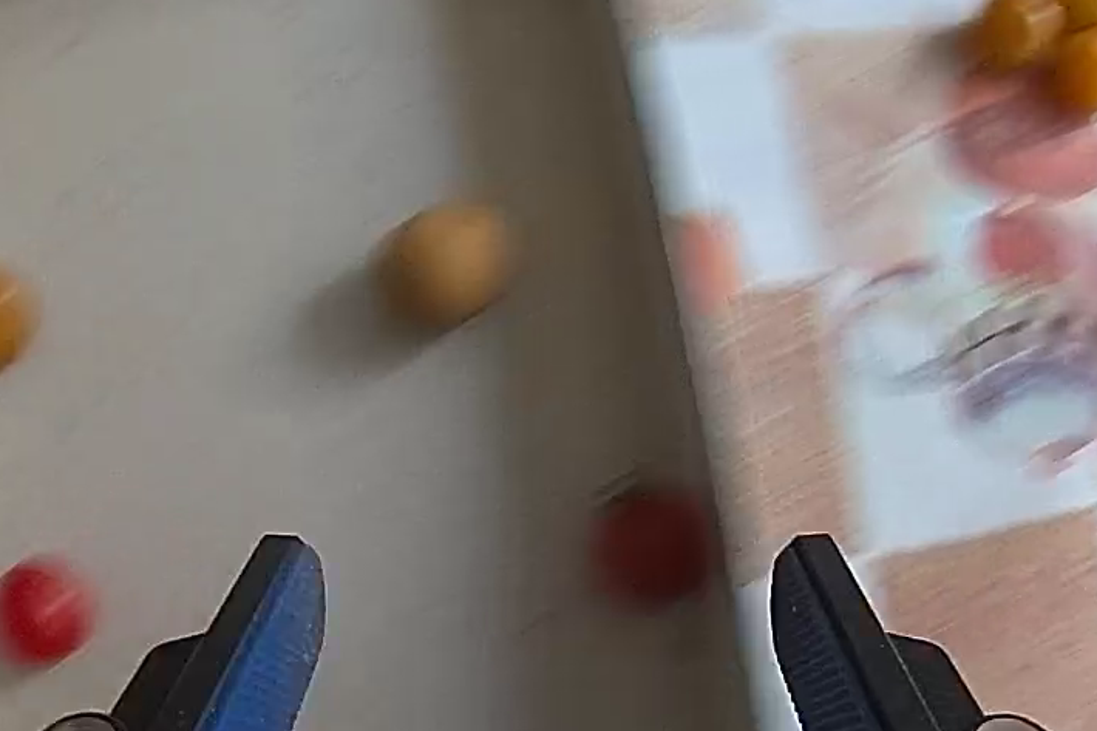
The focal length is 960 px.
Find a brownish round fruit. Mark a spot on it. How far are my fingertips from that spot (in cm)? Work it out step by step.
Where the fingertips would meet: pixel (544, 551), depth: about 13.1 cm
Brownish round fruit: pixel (447, 260), depth: about 18.5 cm
Forward = object depth - fingertip depth = 18.5 - 13.1 = 5.4 cm
Right of the fingertips: about -1.9 cm
Down from the fingertips: about -4.3 cm
Straight-line distance = sqrt(forward^2 + right^2 + down^2) = sqrt(5.4^2 + (-1.9)^2 + (-4.3)^2) = 7.2 cm
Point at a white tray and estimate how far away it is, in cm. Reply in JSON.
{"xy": [172, 91], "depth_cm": 21.9}
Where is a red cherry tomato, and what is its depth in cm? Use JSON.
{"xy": [44, 608], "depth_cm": 17.0}
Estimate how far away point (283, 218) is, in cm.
21.0
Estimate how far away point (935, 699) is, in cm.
8.1
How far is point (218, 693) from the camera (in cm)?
8.4
